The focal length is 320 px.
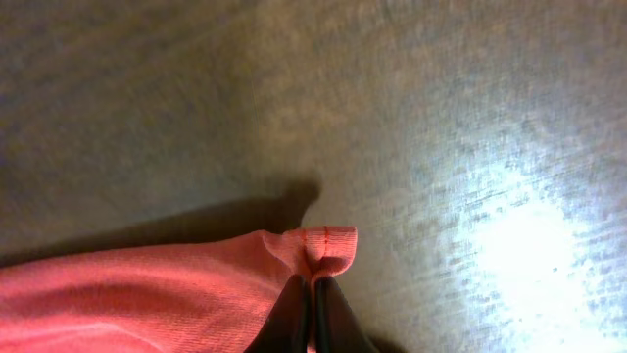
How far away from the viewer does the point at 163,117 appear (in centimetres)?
9.5

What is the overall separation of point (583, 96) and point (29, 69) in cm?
15.8

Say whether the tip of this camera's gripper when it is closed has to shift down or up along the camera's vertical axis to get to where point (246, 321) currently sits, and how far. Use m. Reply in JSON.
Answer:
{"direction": "down", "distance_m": 0.019}

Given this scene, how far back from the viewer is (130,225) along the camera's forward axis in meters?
0.110

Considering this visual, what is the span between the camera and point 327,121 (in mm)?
94

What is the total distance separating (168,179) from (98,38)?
0.044 m

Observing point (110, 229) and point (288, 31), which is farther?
point (110, 229)

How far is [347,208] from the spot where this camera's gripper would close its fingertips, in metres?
0.028

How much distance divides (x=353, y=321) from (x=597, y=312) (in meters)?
0.109

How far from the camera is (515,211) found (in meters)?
0.102

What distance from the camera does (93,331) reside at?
12.3 cm

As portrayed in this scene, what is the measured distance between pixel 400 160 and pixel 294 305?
52 mm

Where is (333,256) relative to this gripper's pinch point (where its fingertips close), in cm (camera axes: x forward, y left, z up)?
(0.5, -0.7, 0.9)

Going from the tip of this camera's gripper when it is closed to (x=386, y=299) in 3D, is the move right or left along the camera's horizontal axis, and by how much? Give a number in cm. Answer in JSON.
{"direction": "right", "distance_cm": 2.8}

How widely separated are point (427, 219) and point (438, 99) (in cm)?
3.9

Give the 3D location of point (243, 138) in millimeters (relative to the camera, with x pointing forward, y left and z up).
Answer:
(96, 20, 11)

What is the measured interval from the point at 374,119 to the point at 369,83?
0.40 inches

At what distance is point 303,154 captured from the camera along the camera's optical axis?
9.8 cm

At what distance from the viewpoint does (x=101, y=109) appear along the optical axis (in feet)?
0.311

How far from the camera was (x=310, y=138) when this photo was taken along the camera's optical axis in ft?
0.314

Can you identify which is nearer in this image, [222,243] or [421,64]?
[421,64]

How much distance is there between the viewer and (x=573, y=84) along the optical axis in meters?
0.087

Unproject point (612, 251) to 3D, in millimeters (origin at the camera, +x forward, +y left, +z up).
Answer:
(105, -101, -25)

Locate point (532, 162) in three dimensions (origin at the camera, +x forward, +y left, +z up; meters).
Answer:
(0.095, -0.067, 0.004)
